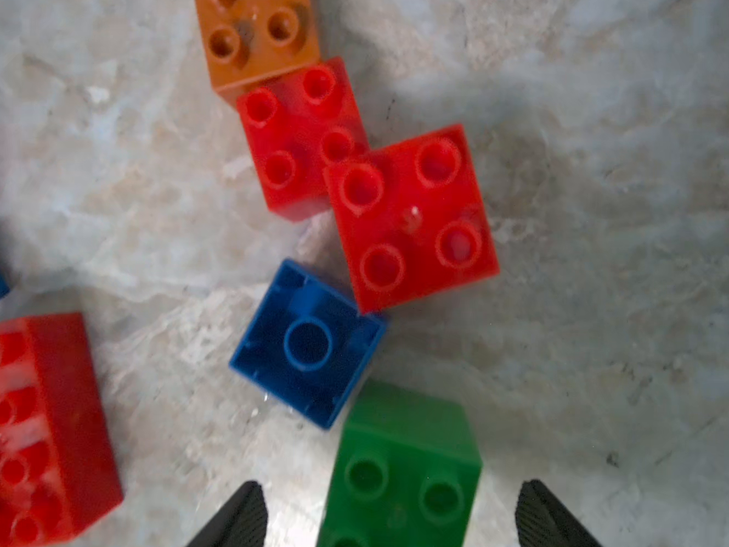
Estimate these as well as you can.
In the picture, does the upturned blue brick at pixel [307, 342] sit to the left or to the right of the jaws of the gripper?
left
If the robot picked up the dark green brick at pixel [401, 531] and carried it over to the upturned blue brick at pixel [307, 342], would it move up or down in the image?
up
